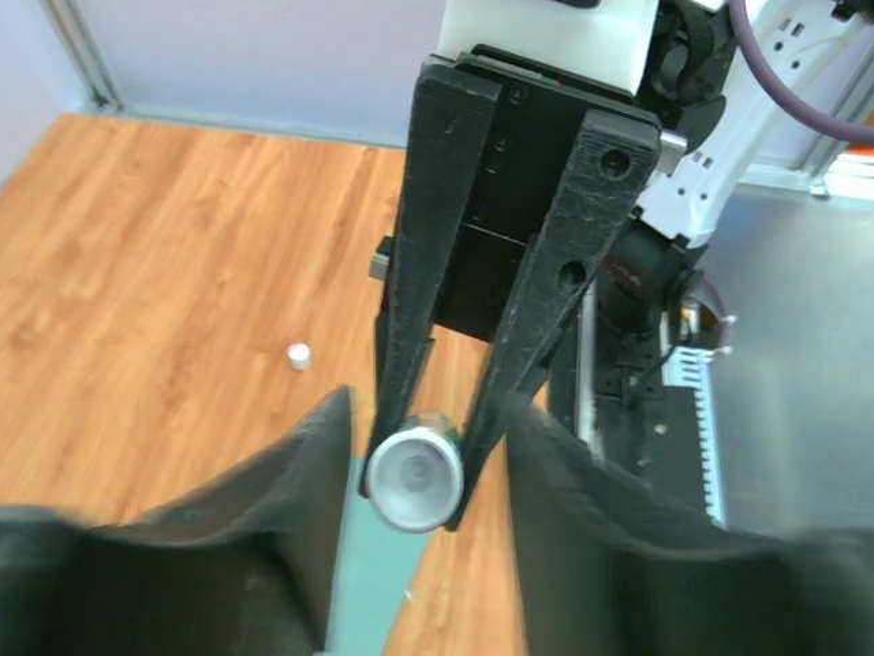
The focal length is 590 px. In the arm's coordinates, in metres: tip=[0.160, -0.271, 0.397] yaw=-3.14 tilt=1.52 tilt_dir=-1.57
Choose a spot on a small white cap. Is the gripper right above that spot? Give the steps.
Small white cap: at (413, 468)
Going straight down, the gripper lands at: (443, 643)
Error right in the image ≈ -0.002 m
Error up in the image ≈ -0.026 m, after correcting for the viewing angle (in raw pixels, the point is above the landing spot)
Image right, in the arm's axes = (cos(yaw), sin(yaw)) = (cos(-3.14), sin(-3.14)) = (-1.000, -0.002)
Image up, in the arm's axes = (-sin(yaw), cos(yaw)) = (0.002, -1.000)
Move = error right × image right + error up × image up = -0.002 × (-1.000, -0.002) + (-0.026) × (0.002, -1.000) = (0.002, 0.026) m
Target = tip + move = (0.160, -0.271) + (0.002, 0.026) = (0.162, -0.245) m
Distance to move = √(0.002² + 0.026²) = 0.026 m
Lined up (within 0.02 m)? 0.026 ≥ 0.02, so no
